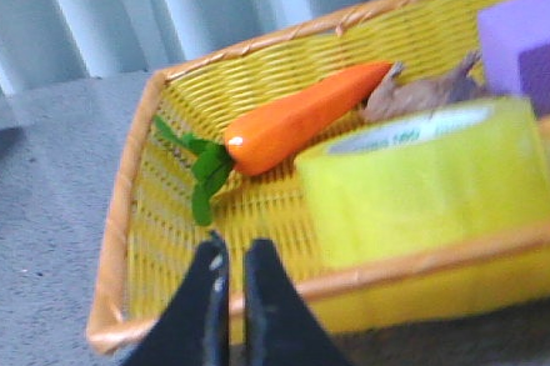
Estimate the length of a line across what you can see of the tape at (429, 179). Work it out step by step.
Actual span ≈ 10.1 cm
Opposite edges: (310, 212), (544, 150)
Span in pixels = √((544 - 310)² + (212 - 150)²) = 242 px
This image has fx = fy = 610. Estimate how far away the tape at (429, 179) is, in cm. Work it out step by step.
Distance from the camera = focal length × actual span / span in pixels = 610 × 10.1 / 242 = 25.5 cm
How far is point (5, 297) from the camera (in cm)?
40.3
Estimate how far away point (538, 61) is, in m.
0.352
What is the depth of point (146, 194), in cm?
35.6
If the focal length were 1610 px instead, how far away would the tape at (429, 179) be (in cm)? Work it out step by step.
Distance from the camera = focal length × actual span / span in pixels = 1610 × 10.1 / 242 = 67.2 cm
